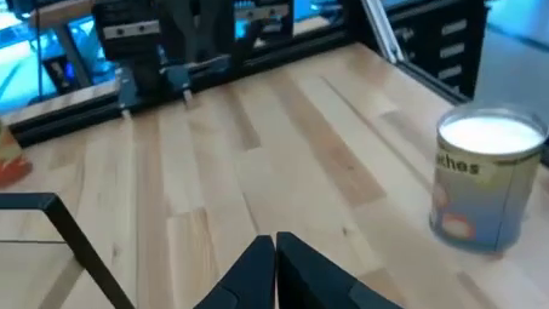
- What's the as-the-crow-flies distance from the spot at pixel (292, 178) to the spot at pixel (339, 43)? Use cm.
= 36.5
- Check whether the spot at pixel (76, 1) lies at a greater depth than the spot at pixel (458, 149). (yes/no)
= Yes
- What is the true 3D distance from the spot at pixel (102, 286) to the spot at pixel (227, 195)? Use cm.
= 23.9
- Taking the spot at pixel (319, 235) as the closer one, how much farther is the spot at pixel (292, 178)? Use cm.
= 7.4
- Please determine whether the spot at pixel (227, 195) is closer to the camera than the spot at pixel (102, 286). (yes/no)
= No
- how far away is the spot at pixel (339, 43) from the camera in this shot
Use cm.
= 71.6
